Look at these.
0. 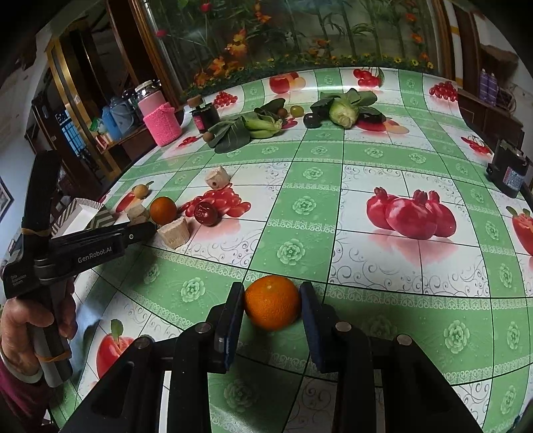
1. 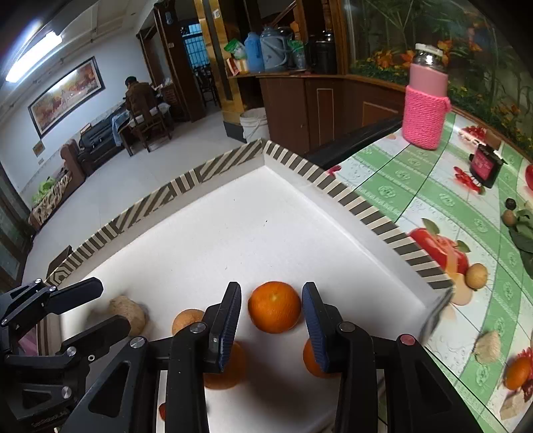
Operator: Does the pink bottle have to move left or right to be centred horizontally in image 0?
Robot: right
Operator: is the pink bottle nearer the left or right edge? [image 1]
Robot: right
